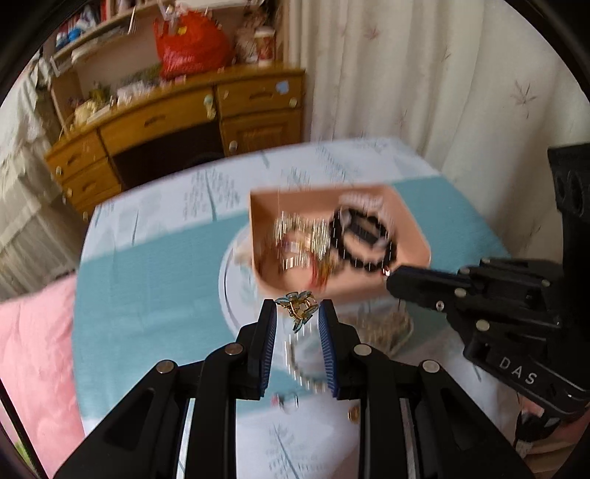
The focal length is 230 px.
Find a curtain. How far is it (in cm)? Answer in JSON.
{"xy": [424, 81], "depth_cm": 32.1}
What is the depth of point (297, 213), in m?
0.275
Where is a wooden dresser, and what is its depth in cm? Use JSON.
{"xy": [177, 122], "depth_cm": 67.4}
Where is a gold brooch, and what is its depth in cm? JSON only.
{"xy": [299, 308], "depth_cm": 12.6}
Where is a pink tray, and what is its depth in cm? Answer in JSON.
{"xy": [417, 228], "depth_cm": 22.0}
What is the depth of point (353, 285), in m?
0.179
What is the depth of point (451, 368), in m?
0.171
